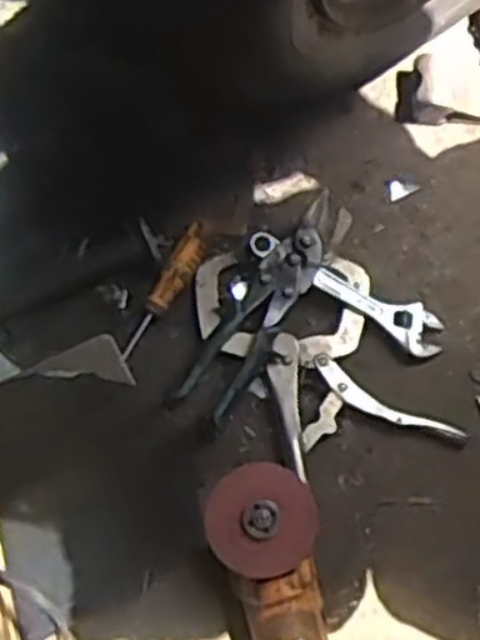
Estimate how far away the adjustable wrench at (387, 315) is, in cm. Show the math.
Edges: (257, 232), (442, 349)
Real size parallel to the image plane ≈ 20.4 cm
Size in the image = √((442 − 257)² + (349 − 232)²) = 219 px
Focal length ≈ 910 px
Distance from the camera = focal length × real size / size in the image = 910 × 20.4 / 219 = 84.8 cm
